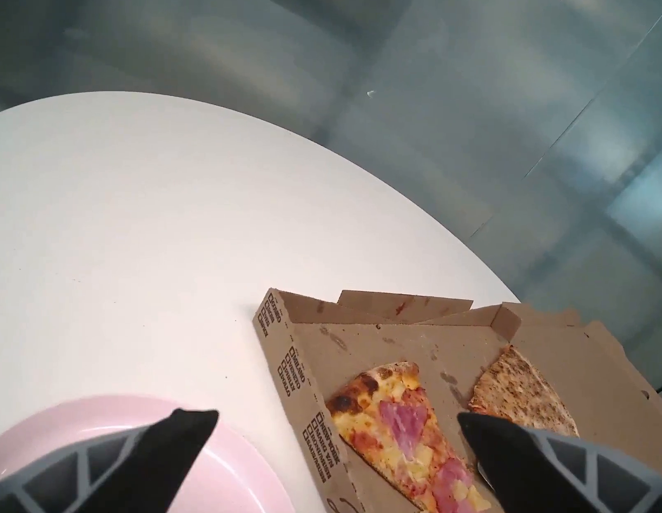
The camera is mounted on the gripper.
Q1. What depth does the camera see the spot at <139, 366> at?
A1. 26.4 cm.

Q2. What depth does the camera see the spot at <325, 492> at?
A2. 24.9 cm.

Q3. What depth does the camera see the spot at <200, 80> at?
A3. 83.4 cm.

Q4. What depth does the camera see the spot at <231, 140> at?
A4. 61.6 cm.

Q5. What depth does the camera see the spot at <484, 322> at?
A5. 59.2 cm.

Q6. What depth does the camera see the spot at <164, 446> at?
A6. 8.2 cm.

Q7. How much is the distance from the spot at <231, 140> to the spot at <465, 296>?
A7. 44.3 cm.

